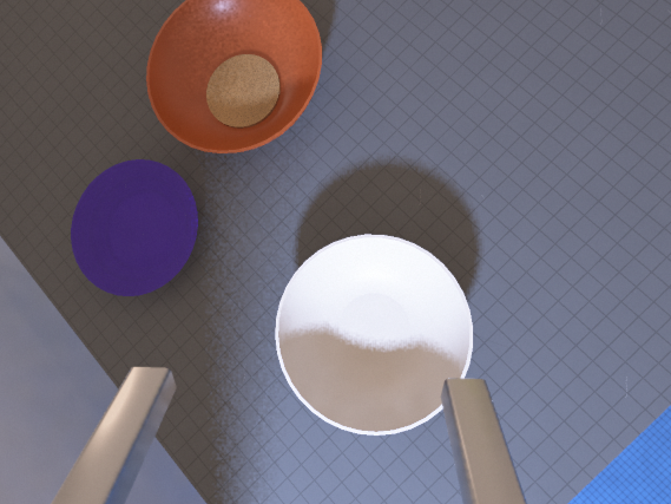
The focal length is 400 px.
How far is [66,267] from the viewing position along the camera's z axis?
1.532 ft

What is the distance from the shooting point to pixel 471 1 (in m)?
0.43

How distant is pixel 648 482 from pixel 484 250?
3.223ft

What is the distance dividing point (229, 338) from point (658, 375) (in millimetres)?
412

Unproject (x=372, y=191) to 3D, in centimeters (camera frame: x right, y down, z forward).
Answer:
(3.9, -6.3, 42.1)

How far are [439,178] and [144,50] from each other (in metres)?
0.39

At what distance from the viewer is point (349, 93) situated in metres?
0.44

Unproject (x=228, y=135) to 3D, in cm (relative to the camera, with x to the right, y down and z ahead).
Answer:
(-11.9, -12.9, 44.4)

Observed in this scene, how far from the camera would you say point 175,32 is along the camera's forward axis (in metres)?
0.44

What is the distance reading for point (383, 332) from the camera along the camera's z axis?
1.298ft

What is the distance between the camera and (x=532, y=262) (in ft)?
1.27

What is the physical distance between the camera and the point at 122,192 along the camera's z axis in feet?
1.50

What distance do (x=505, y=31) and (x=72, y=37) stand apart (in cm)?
51.8

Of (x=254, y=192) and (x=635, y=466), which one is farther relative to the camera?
(x=635, y=466)

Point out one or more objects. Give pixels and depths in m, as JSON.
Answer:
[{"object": "plate", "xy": [133, 228], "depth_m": 0.455}, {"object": "bowl", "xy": [373, 334], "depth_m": 0.397}, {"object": "coaster", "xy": [243, 91], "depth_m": 0.450}]

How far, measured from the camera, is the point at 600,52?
0.40m

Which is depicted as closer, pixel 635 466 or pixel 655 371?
pixel 655 371
